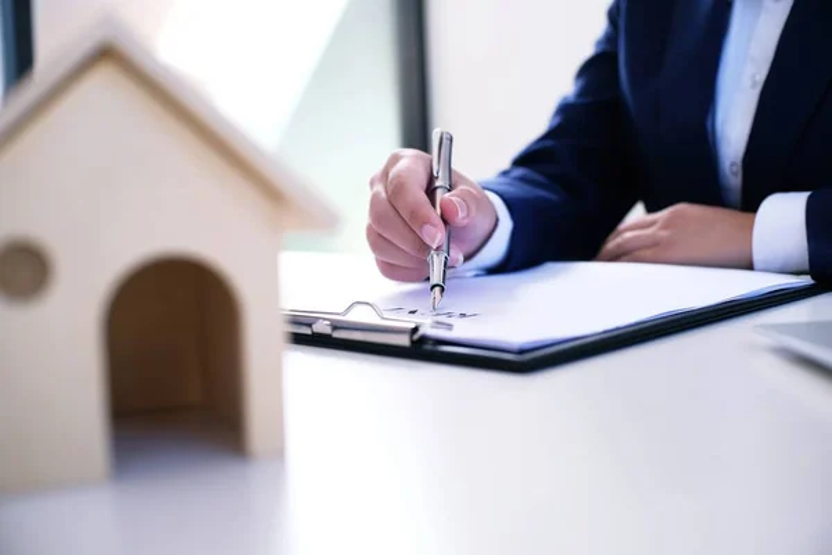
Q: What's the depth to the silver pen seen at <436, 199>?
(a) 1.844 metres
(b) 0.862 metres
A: b
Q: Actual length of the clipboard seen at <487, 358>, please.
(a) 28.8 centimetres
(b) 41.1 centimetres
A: a
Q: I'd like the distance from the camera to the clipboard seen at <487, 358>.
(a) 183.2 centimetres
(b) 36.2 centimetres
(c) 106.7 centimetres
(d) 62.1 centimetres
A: d
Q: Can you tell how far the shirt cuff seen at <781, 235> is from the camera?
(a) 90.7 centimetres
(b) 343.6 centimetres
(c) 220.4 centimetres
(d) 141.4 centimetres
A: a
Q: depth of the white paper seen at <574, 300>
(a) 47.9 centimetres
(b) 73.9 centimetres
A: b
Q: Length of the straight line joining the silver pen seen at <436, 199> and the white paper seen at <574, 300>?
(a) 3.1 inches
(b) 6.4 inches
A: b
